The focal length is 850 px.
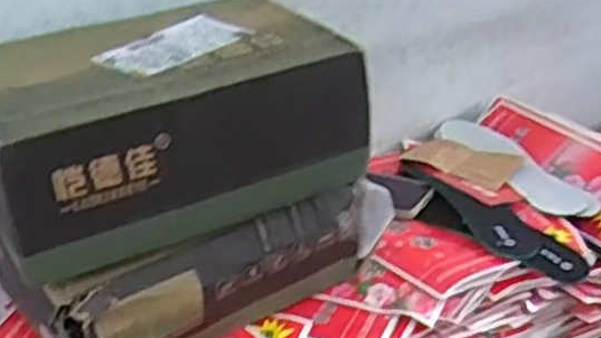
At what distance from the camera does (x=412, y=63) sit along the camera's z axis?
1.120 m

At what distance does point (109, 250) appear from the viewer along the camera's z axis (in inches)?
27.33

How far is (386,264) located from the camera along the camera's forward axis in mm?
897

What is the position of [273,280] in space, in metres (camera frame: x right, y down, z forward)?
(-0.024, 0.101, 0.778)

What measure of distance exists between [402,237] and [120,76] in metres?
0.372

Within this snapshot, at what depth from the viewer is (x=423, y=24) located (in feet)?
3.569

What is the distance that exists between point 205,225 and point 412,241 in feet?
0.924

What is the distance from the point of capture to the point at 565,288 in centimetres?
92.4

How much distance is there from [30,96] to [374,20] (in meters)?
0.486

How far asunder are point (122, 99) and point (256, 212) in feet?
0.521

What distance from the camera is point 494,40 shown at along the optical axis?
1.184m

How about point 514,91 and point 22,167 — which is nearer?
point 22,167

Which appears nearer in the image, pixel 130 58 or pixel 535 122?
pixel 130 58

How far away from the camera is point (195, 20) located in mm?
803

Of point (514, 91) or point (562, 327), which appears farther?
point (514, 91)

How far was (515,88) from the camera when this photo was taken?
52.88 inches

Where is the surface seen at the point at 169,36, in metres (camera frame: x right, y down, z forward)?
(-0.119, -0.121, 0.788)

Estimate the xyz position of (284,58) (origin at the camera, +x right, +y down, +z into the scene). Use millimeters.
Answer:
(-13, -93, 720)

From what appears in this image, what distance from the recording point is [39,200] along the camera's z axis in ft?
2.100

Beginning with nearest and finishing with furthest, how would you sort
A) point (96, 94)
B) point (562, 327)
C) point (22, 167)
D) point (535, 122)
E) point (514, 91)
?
point (22, 167), point (96, 94), point (562, 327), point (535, 122), point (514, 91)

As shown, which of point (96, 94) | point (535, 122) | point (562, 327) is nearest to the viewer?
point (96, 94)

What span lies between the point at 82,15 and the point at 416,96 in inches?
19.51

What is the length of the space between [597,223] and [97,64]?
611 millimetres
